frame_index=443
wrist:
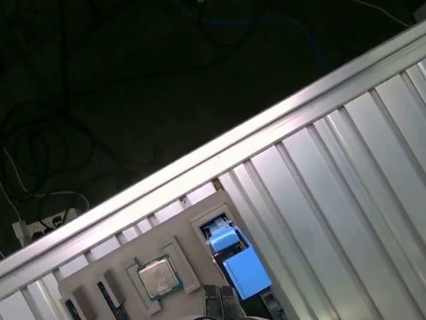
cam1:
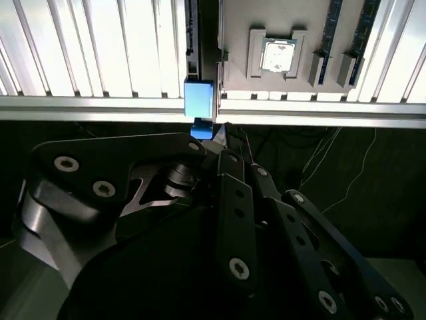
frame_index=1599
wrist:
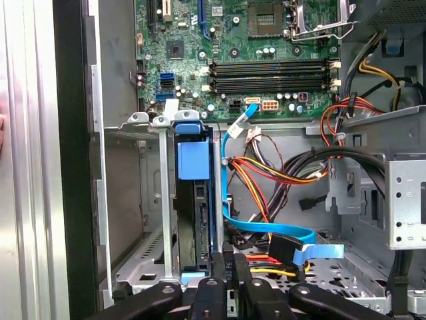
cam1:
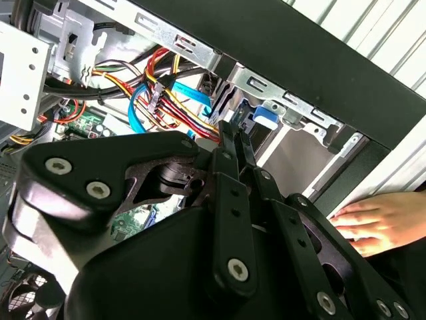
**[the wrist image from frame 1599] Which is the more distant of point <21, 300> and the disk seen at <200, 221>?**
Point <21, 300>.

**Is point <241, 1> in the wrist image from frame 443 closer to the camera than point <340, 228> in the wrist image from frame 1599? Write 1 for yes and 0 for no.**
0

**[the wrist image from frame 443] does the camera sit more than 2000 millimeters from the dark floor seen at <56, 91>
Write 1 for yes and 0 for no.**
0

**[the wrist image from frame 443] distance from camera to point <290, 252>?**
Roughly 360 millimeters.

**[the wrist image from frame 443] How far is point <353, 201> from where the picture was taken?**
Roughly 367 millimeters.

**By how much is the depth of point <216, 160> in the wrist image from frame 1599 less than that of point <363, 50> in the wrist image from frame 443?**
1064 millimeters.

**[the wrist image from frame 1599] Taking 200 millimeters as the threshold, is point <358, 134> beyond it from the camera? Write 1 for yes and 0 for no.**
1

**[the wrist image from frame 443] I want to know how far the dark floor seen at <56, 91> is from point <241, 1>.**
Roughly 749 millimeters.

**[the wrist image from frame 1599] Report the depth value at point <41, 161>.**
Roughly 348 millimeters.

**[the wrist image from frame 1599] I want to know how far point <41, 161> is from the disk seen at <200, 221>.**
Roughly 274 millimeters.

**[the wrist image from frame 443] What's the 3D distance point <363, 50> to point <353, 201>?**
Roughly 1071 millimeters.

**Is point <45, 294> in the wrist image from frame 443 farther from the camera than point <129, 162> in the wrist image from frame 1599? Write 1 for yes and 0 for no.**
1

